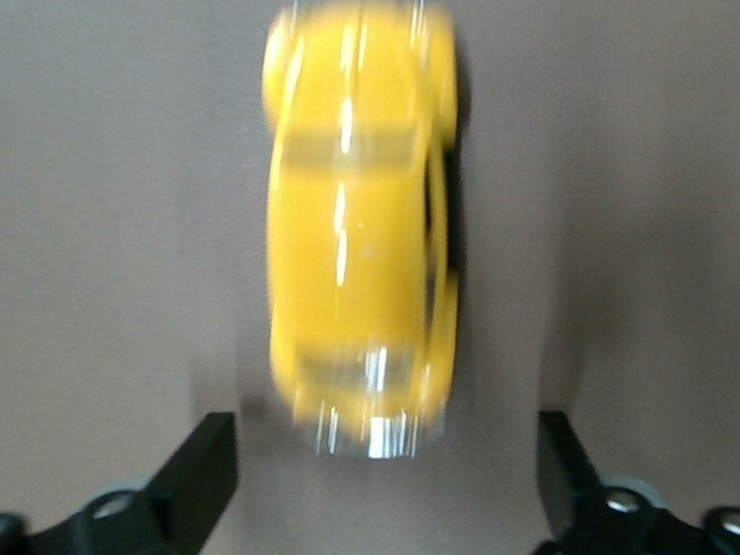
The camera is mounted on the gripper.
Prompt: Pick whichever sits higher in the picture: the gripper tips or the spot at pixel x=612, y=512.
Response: the gripper tips

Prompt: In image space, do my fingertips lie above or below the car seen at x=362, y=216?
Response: below

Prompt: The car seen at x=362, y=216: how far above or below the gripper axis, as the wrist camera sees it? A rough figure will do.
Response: up 0.07 metres

